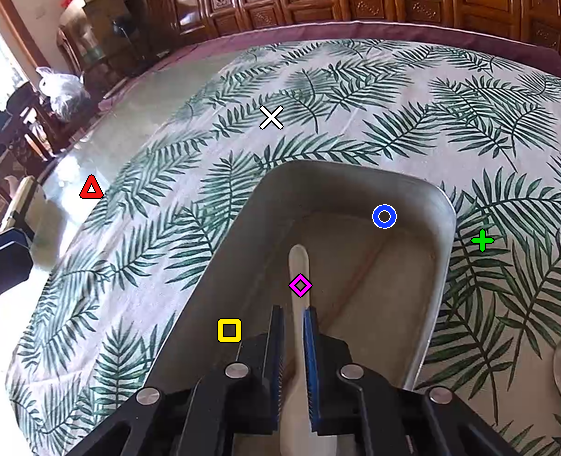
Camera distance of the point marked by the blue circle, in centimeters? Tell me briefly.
It's roughly 19.0cm from the lens.
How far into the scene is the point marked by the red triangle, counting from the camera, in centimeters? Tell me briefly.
It's about 40.1cm away.
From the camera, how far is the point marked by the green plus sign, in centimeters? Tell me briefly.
It's roughly 17.1cm from the lens.
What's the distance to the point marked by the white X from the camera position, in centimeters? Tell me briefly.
Close to 33.6cm.
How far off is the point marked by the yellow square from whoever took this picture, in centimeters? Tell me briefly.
Maybe 18.1cm.
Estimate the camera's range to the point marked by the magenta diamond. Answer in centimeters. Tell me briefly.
Maybe 18.9cm.
